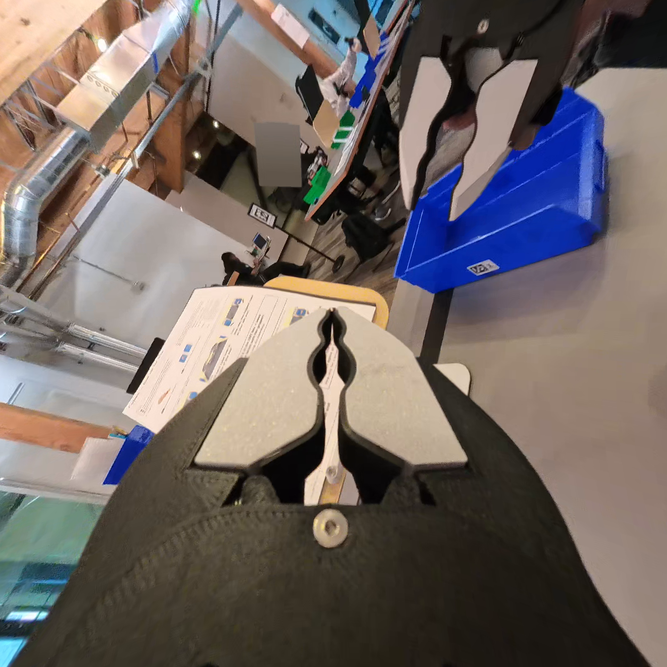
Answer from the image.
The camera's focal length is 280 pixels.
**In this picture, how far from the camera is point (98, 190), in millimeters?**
3721 millimeters

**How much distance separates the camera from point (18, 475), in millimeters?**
2783 millimeters

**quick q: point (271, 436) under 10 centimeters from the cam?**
Yes

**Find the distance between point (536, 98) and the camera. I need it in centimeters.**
16.4 centimeters

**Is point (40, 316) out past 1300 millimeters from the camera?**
Yes

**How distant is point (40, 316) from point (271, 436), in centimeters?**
394.2 centimeters

